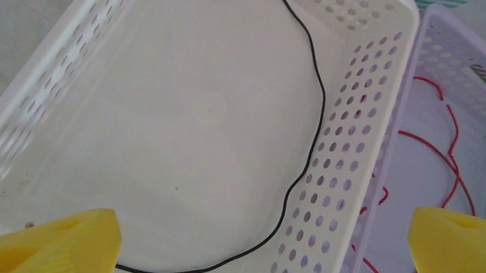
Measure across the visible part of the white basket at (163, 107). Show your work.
Physical size ~ 21.3 cm
Edges: (38, 48), (376, 157)
Size in the image = sqrt((376 - 38)**2 + (157 - 48)**2) = 355 px
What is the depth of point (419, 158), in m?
0.36
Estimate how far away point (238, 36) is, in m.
0.29
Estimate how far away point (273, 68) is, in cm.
29.7
